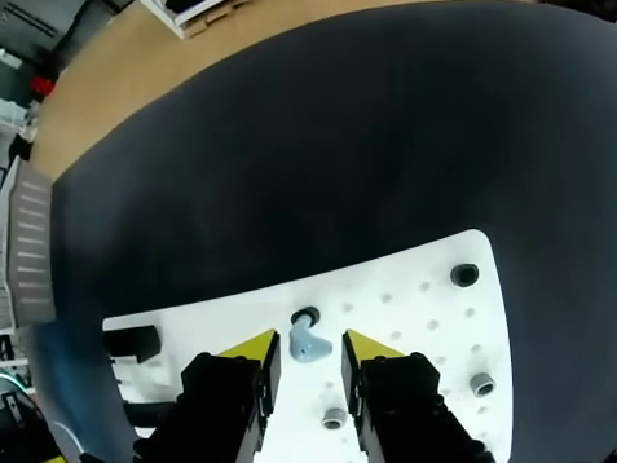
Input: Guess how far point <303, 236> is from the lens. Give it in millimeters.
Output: 151
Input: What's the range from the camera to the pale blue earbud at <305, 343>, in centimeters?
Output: 10.1
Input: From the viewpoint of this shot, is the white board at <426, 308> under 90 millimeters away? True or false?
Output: False
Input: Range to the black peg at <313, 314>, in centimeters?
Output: 13.2
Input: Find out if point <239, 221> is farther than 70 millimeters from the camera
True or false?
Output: True
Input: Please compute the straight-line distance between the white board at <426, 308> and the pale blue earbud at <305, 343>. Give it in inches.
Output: 2.5
